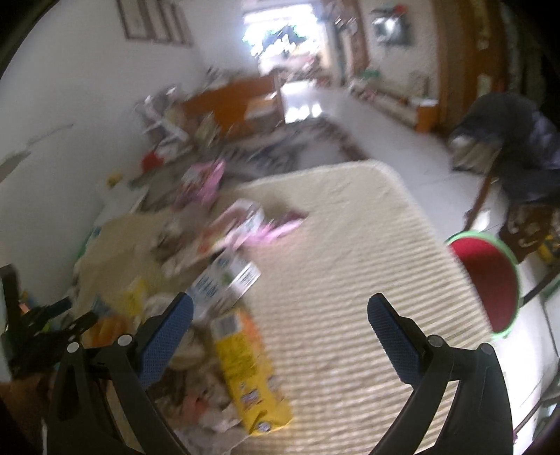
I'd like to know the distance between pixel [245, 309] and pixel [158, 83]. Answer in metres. About 1.745m apart.
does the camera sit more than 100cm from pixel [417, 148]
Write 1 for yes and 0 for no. 1
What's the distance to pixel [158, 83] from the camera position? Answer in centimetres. 111.9cm or so.
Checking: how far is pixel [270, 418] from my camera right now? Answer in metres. It's roughly 0.137m from the lens.
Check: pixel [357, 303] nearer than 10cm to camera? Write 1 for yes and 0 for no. 0
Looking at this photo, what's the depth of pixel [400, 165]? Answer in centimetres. About 158.6cm from the camera.
